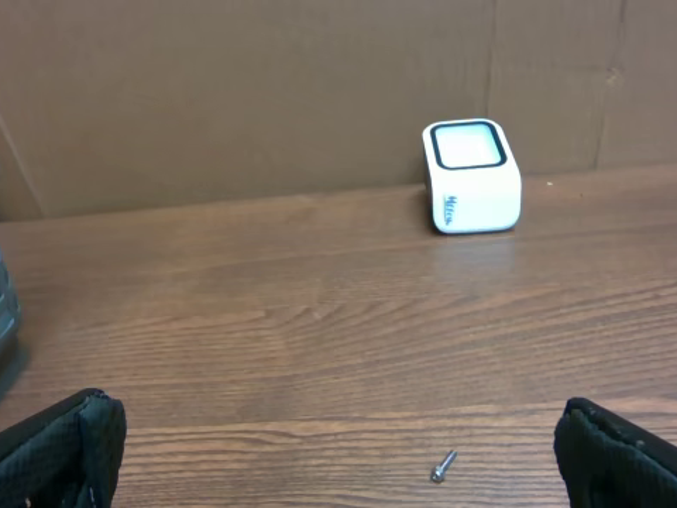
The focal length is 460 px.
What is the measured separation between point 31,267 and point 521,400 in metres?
0.53

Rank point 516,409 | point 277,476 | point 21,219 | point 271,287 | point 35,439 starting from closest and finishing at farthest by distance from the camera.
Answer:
point 35,439, point 277,476, point 516,409, point 271,287, point 21,219

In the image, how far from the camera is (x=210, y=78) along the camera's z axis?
0.58 metres

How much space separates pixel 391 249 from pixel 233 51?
1.048 ft

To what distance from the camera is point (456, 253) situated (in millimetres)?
459

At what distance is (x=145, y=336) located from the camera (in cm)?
39.4

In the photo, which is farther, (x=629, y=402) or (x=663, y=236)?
(x=663, y=236)

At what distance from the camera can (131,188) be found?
2.218 ft

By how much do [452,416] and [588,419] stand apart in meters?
0.22

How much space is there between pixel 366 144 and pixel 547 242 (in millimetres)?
267

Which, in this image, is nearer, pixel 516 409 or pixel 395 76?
pixel 516 409

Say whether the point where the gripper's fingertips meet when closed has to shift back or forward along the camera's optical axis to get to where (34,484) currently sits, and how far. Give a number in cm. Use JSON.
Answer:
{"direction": "back", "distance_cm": 2.3}

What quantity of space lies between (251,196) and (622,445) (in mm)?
628

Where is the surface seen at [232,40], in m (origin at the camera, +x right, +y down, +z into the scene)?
(-0.130, -0.261, 0.558)

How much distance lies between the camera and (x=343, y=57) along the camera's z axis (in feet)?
1.83

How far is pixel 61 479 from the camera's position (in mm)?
80

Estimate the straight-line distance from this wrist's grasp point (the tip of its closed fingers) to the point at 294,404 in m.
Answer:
0.23

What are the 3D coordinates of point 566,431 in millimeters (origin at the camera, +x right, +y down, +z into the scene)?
(46, 36, 92)

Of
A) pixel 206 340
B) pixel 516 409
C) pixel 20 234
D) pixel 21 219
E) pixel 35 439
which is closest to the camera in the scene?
pixel 35 439

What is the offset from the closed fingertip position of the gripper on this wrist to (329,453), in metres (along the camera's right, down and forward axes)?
(-0.004, 0.087, 0.181)

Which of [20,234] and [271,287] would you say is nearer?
[271,287]

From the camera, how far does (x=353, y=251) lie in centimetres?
48.3

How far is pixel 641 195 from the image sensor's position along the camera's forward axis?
524 mm

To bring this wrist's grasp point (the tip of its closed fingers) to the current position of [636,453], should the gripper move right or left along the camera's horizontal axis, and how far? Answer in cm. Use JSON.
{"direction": "right", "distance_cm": 4.8}

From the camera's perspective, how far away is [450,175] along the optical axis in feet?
1.55

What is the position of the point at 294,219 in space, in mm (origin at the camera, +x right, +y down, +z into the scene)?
(-55, -42, 563)

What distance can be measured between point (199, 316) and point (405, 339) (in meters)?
0.18
